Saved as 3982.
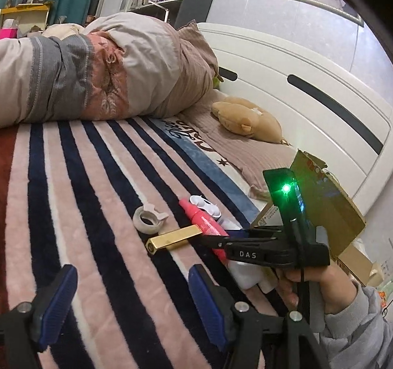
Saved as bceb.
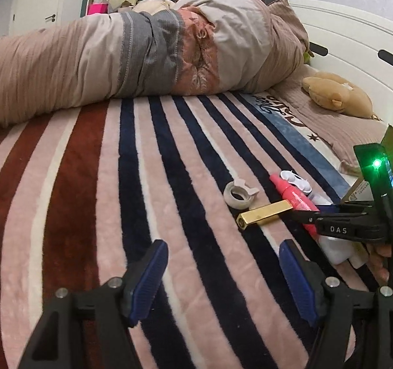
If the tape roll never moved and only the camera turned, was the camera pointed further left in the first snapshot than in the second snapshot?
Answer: no
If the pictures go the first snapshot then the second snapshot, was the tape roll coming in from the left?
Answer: yes
